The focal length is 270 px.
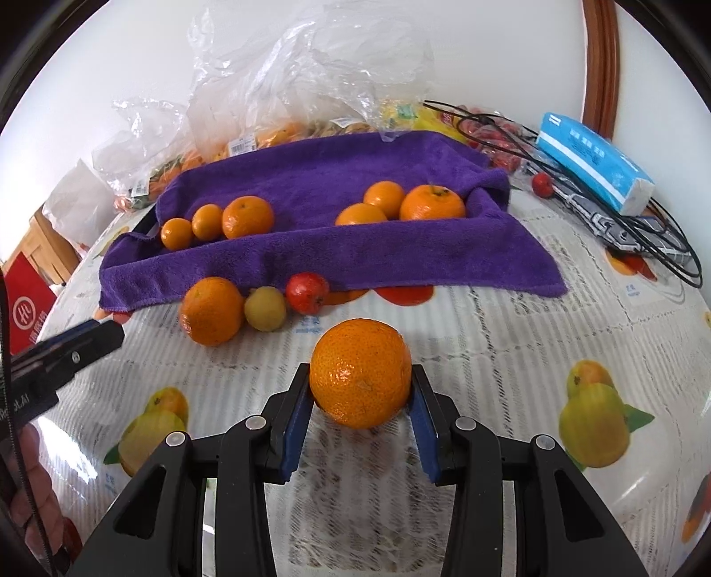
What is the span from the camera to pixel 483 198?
0.532ft

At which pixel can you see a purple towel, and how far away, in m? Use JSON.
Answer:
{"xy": [311, 178], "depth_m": 0.275}

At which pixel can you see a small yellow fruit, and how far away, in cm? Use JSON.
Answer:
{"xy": [265, 307], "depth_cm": 14.2}

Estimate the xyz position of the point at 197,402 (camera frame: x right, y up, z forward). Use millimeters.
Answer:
(-91, -56, 125)

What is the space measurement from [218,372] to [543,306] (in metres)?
0.198

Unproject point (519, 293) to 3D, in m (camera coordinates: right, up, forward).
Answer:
(0.100, 0.006, 0.152)

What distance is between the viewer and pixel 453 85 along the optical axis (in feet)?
1.136

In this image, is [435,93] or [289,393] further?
[435,93]

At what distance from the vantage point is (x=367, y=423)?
0.290 feet

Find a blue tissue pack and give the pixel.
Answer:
(596, 164)

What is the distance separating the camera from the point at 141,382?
5.25 inches

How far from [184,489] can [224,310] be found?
104mm

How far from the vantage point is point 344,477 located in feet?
0.319

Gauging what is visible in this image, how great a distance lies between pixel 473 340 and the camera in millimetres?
136

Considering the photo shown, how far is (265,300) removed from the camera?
0.470 feet

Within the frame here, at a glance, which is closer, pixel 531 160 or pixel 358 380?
pixel 358 380

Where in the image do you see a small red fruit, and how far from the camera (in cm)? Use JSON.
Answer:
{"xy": [542, 184], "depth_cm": 22.2}

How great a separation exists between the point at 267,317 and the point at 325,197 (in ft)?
0.472

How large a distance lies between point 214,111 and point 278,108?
89mm

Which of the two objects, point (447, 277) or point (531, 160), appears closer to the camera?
point (447, 277)

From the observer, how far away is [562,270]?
0.160 meters
